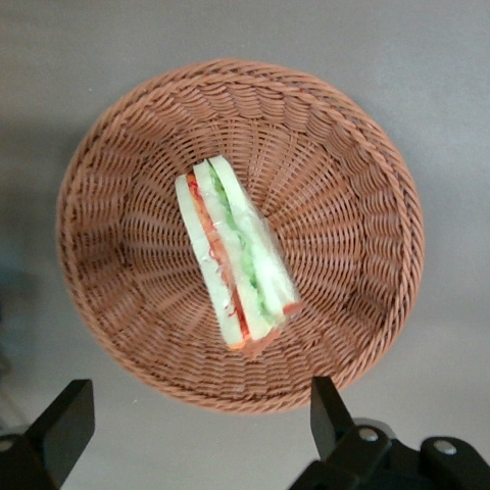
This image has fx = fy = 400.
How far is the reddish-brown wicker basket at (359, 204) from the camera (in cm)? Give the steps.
Actual span ≈ 29.0 cm
Edge pixels: (76, 305), (405, 166)
Apparent span = sqrt((405 - 76)^2 + (305 - 166)^2) = 357 px
Depth = focal length * actual span / apparent span = 400 * 29.0 / 357 = 32.5 cm
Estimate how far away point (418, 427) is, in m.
0.415
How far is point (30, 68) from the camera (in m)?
0.334
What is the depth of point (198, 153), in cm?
33.3
